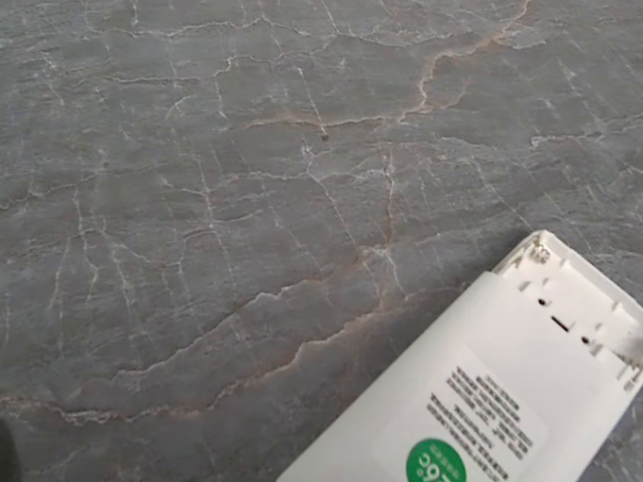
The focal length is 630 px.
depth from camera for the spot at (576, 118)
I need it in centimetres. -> ~28.3 centimetres
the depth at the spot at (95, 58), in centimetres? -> ~28.2 centimetres
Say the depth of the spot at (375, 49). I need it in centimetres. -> ~30.0 centimetres
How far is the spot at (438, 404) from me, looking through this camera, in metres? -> ~0.191 metres
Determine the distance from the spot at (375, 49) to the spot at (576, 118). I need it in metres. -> ~0.097 metres
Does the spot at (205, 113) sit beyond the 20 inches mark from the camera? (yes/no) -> no
